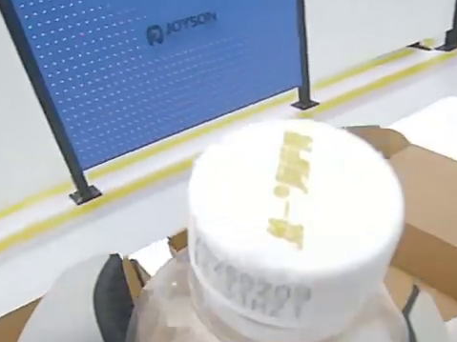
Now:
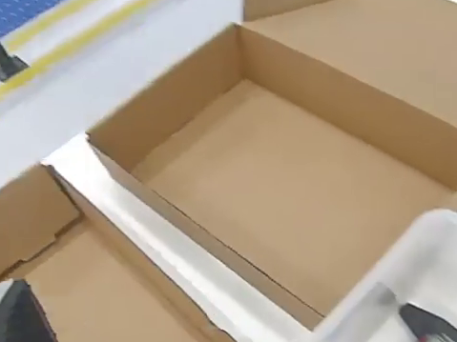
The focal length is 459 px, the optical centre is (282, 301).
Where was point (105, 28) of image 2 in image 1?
[174, 171]
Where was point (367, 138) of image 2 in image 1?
[403, 265]
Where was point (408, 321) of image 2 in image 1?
out of view
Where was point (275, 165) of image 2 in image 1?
hidden
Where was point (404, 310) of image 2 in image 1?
out of view
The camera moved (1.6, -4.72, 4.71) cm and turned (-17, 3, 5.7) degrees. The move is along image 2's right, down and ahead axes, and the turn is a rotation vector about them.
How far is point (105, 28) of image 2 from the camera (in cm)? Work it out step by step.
Match in image 1: (174, 171)
Lens distortion: too large to triangulate
Depth: about 202.4 cm
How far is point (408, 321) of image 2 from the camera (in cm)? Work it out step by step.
Match in image 1: out of view, so can't triangulate
Depth: about 37.8 cm
